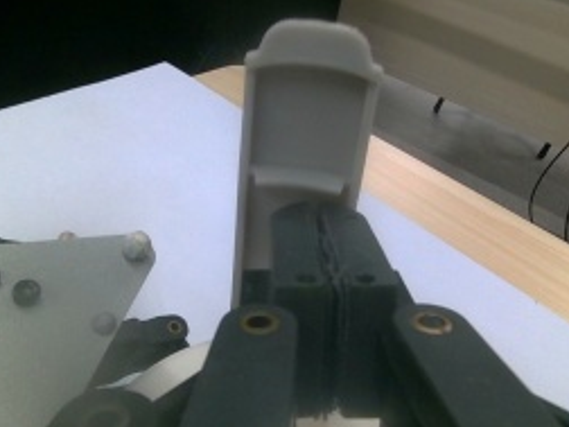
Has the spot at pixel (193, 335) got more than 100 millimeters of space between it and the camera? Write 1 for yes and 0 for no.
1
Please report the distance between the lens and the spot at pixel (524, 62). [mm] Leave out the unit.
1256
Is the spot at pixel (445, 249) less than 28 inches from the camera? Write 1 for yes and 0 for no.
1
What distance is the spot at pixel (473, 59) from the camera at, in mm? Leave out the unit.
1334
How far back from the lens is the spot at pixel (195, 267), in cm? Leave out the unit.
29.3
